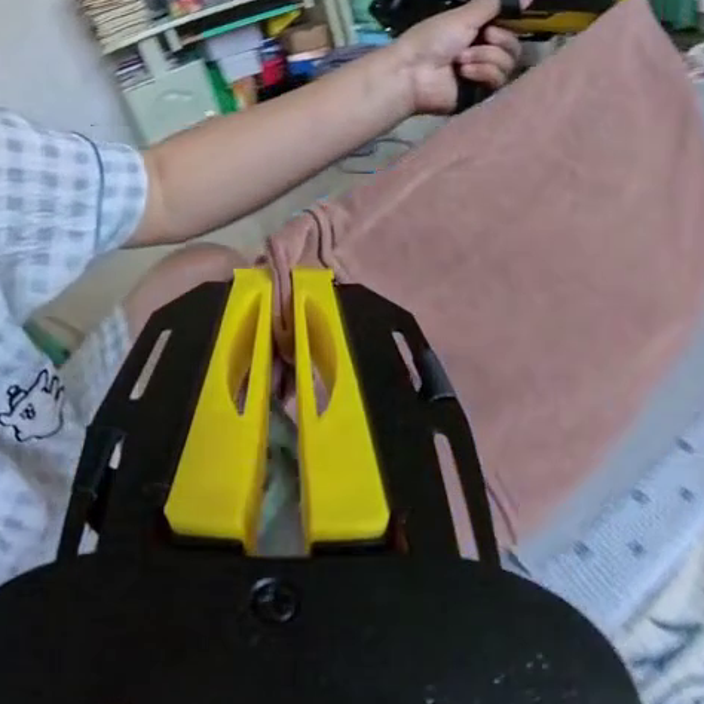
depth from camera for the spot at [421, 634]
1.9 in from the camera.
What's the distance between the spot at [171, 496] and the spot at [238, 505]?
Somewhere around 0.4 in.
Taking depth into account, what's the distance between the spot at [184, 355] and the spot at [330, 529]?
Estimated: 1.9 in.
distance from camera to the spot at [171, 496]?
Estimated at 2.5 in.
how far past the spot at [238, 505] is the spot at [184, 355], depth-wise
Around 0.8 in deeper.
Say the depth of the spot at [137, 75].
It's 61.6 in away.
